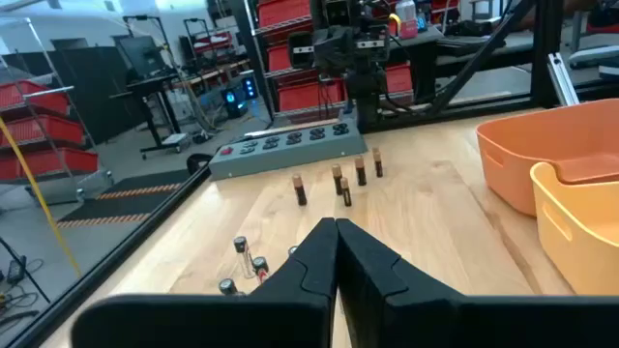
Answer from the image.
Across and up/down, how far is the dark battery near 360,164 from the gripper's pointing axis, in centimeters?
6.6 centimeters right; 9.8 centimeters down.

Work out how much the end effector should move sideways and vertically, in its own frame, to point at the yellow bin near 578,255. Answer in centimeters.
19.5 centimeters right; 8.3 centimeters down.

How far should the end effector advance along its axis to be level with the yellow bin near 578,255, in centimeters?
10.8 centimeters.

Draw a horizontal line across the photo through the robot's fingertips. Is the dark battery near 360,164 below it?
No.

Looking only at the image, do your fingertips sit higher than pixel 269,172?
No.

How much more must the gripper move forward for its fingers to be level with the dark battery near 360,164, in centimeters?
38.5 centimeters.

